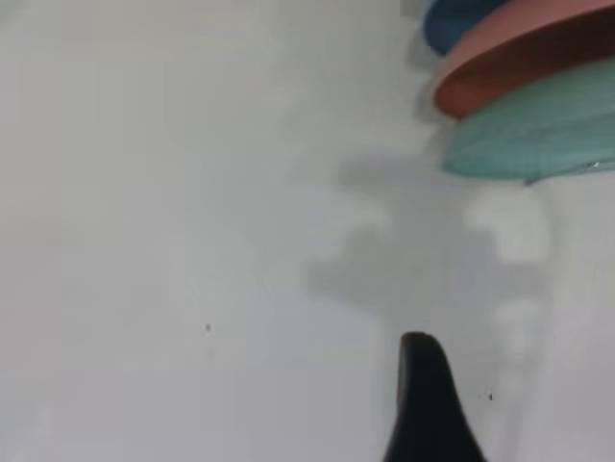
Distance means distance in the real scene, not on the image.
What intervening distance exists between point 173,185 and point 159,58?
0.100 m

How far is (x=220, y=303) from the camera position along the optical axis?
0.467 metres

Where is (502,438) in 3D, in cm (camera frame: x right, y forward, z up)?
(13.4, 42.5, -14.3)

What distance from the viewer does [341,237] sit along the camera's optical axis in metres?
0.443

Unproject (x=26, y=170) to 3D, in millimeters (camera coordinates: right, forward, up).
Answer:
(-241, 499, 56)

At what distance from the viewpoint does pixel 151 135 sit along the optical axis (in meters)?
0.472

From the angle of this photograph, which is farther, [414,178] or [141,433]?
[141,433]

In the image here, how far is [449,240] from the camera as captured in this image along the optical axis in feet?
1.395

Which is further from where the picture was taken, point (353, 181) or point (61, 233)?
point (61, 233)

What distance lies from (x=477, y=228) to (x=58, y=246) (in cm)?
33.9

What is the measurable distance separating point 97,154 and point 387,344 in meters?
0.278

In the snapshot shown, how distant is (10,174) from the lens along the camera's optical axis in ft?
1.648

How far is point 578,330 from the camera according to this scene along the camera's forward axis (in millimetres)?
409

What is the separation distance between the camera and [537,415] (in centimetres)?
41.8

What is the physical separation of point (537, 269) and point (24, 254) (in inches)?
16.18

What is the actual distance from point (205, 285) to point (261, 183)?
94mm

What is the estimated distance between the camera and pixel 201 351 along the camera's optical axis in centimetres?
47.3

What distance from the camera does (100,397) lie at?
1.625 ft

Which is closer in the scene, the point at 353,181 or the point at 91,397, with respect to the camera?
the point at 353,181

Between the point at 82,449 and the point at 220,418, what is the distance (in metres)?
0.129

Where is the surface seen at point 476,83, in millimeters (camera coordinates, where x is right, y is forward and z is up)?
(98, 357, 93)
